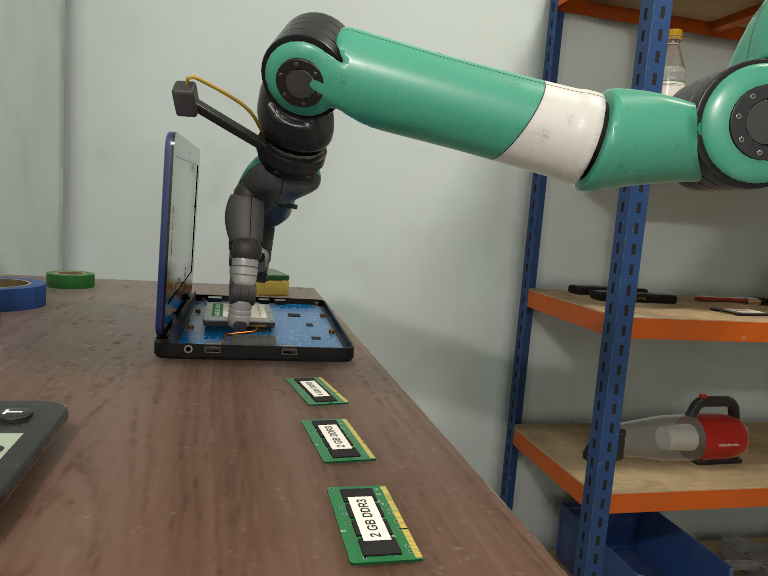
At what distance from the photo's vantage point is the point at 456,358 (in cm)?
154.0

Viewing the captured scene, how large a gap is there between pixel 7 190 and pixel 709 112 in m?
0.969

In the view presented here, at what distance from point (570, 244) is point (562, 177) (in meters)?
1.076

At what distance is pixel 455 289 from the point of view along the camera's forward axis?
1514 millimetres

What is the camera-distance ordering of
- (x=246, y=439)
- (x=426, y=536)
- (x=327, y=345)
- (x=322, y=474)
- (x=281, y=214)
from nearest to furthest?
(x=426, y=536) → (x=322, y=474) → (x=246, y=439) → (x=327, y=345) → (x=281, y=214)

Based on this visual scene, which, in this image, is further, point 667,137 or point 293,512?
point 667,137

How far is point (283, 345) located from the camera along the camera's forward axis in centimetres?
56.2

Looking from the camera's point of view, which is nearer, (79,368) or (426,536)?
(426,536)

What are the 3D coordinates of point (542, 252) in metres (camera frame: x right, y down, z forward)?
(0.393, -0.088, 1.554)

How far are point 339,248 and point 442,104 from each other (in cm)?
94.1

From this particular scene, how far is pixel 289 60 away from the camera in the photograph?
50.0 centimetres

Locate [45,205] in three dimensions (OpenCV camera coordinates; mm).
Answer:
(-634, -154, 1172)

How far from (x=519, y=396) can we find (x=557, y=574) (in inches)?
53.94

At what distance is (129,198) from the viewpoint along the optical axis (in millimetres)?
1319

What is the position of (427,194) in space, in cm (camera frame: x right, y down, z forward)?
(10.2, -21.9, 146.6)

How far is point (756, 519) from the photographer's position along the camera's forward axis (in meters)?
1.825

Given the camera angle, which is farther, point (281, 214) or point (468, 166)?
point (468, 166)

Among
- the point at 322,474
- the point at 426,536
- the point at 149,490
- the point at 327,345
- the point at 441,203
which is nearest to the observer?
the point at 426,536

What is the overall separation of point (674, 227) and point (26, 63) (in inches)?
58.56

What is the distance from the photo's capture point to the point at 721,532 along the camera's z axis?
1.802 meters

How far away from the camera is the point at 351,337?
0.688 m

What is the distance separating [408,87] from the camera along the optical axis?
0.506 m

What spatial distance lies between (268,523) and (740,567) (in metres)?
1.694
